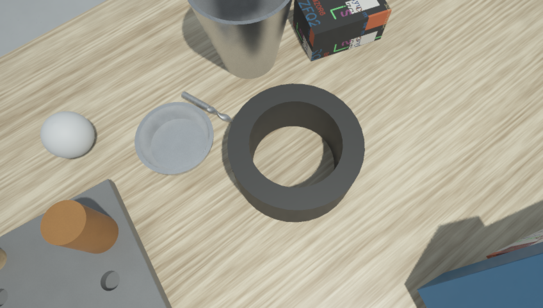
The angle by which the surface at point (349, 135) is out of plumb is 90°.
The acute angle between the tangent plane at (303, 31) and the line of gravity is 0°.
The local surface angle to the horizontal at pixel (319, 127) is 90°.
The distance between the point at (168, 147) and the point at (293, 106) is 12 cm.
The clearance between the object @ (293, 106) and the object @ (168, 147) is 2 cm.
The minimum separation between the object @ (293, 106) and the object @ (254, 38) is 4 cm.
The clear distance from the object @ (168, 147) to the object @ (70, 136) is 4 cm.
